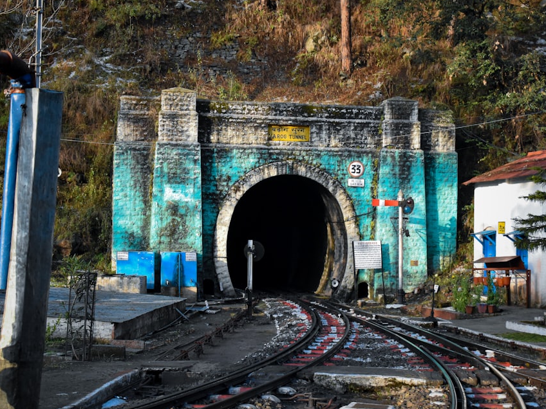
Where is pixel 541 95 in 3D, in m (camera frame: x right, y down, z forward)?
(8.90, -3.61, 20.50)

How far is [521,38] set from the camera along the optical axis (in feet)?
94.2

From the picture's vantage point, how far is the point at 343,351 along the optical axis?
10417 millimetres

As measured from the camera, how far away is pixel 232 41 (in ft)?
99.6

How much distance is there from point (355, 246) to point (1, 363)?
16.0m

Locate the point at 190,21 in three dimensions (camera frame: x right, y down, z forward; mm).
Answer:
(-4153, -9269, 31534)

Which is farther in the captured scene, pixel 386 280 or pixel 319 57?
pixel 319 57

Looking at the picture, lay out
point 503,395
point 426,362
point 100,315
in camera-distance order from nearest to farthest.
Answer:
point 503,395, point 426,362, point 100,315

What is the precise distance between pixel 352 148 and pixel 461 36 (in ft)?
20.8

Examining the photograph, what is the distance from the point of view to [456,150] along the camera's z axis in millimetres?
22387

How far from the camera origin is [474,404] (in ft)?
23.1

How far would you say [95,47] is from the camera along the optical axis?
93.8 feet

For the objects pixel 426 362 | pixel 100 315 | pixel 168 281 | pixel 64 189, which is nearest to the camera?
pixel 426 362

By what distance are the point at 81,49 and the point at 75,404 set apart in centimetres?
2474

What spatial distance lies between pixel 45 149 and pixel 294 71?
2487 cm

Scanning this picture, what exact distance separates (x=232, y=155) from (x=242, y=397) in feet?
44.0

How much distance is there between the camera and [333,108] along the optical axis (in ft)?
66.1

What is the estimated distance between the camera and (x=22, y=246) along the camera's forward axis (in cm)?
449

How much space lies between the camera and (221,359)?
32.2ft

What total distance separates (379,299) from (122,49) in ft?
56.2

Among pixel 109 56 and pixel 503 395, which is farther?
pixel 109 56

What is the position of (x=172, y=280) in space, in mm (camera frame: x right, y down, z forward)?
(-2973, 2266, 18515)

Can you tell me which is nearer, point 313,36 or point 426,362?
point 426,362
